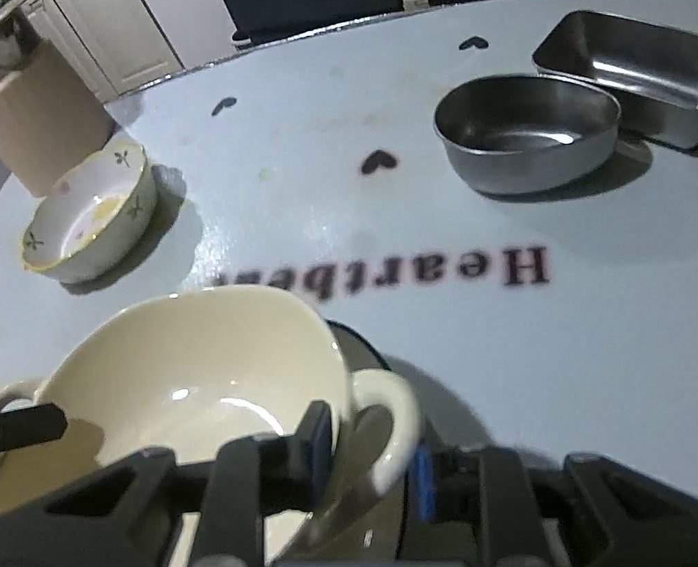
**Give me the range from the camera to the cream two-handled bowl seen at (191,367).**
221 millimeters

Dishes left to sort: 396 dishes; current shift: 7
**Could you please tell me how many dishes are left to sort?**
There are 396 dishes left to sort.

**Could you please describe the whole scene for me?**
A pale table printed with dark hearts and upside-down lettering holds several pieces of kitchenware. A cream bowl with two handles is near the black gripper, with a small yellow-rimmed dish to the left and two metal dishes at the upper right. A tan container stands at the upper left, and pale cabinet doors are visible behind the table.

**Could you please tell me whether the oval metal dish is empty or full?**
The oval metal dish is empty.

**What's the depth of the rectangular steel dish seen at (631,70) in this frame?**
339 millimeters

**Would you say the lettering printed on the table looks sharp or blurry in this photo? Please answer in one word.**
Blurry

